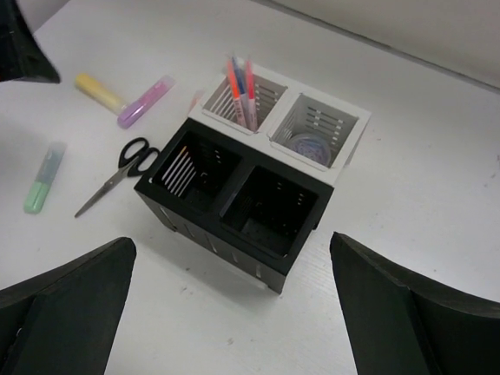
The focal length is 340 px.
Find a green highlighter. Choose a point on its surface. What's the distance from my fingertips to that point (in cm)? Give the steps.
Where the fingertips would meet: at (231, 242), depth ≈ 14.9 cm
Green highlighter: at (40, 187), depth ≈ 50.8 cm
Ahead = object depth - fingertip depth = 50.8 - 14.9 = 35.9 cm
Right of the fingertips ≈ -29.8 cm
Down from the fingertips ≈ -3.5 cm
Straight-line distance = √(ahead² + right² + down²) = √(35.9² + (-29.8)² + (-3.5)²) = 46.8 cm
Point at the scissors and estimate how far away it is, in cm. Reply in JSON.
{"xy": [129, 165], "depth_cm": 52.4}
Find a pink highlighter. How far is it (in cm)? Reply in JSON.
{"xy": [129, 114], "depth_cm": 54.8}
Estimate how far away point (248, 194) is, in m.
0.398
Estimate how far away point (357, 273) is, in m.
0.116
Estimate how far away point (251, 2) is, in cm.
65.9
